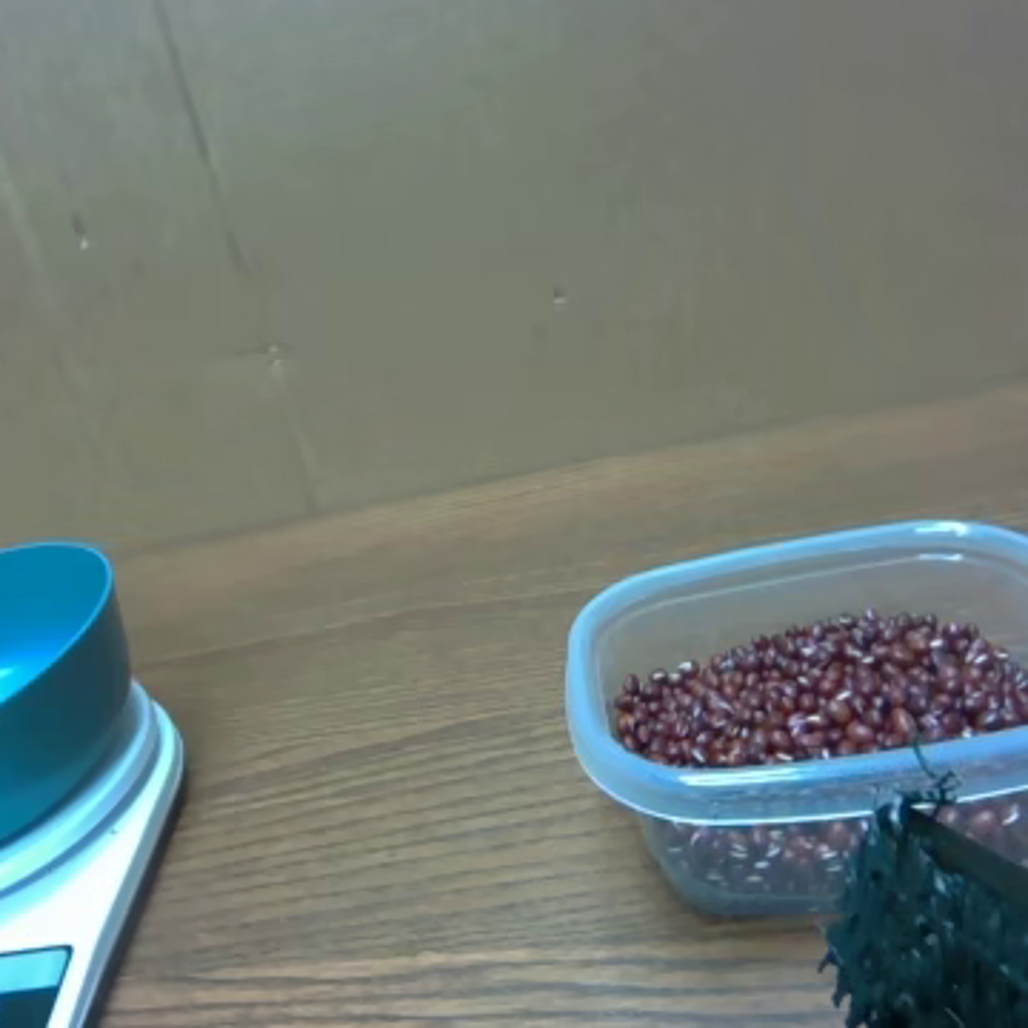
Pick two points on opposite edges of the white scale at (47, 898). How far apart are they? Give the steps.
Actual size ~ 5.6 cm
Edge pixels: (2, 845), (137, 899)
Size in the image = sqrt((137 - 2)**2 + (899 - 845)**2) = 145 px
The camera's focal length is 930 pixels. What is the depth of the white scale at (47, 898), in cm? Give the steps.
Distance = focal length * actual size / size in the image = 930 * 5.6 / 145 = 35.9 cm
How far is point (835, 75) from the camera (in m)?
0.515
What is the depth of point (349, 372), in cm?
61.9
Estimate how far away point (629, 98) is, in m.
0.532
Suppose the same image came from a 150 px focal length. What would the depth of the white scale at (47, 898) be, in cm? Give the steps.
Distance = focal length * actual size / size in the image = 150 * 5.6 / 145 = 5.8 cm
